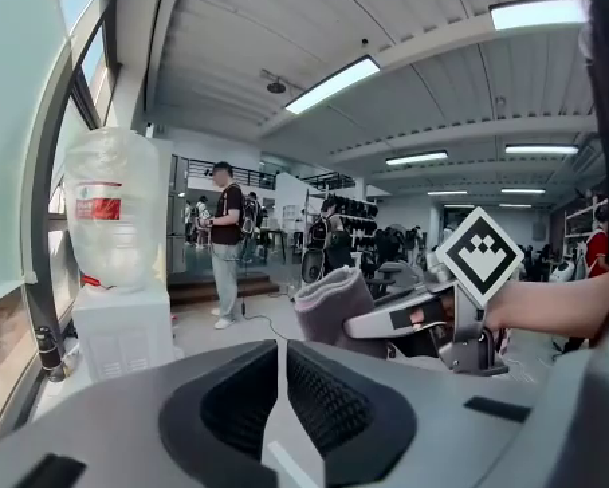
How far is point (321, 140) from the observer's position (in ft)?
12.137

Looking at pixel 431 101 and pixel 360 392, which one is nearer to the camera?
pixel 360 392

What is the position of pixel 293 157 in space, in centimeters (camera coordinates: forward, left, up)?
(394.5, 21.0, 177.1)

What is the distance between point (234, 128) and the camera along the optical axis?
3.045 metres

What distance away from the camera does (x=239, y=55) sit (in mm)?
1599

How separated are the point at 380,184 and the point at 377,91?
2.976 metres

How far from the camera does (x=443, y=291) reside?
177 mm

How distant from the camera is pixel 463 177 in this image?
4.355 metres

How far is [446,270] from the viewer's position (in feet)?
0.597

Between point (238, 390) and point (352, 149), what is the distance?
4.593 m

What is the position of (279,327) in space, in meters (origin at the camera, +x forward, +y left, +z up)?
(2.144, 0.261, -0.930)

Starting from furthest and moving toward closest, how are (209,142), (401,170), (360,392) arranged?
(401,170) > (209,142) > (360,392)

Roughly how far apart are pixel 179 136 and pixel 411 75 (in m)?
4.236

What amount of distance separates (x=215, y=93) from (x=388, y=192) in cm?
451.1

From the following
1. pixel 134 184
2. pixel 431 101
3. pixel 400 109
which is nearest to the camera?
pixel 134 184

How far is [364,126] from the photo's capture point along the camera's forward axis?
3107 mm

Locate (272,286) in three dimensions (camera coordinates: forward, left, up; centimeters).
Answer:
(326.8, 51.0, -69.9)

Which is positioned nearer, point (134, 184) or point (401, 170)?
point (134, 184)

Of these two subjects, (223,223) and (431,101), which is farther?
(431,101)

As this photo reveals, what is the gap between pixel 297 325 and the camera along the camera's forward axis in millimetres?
2249

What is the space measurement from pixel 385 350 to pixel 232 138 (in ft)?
12.532

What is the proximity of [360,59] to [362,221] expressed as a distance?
3597mm

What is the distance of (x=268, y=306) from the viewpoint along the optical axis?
268.0cm
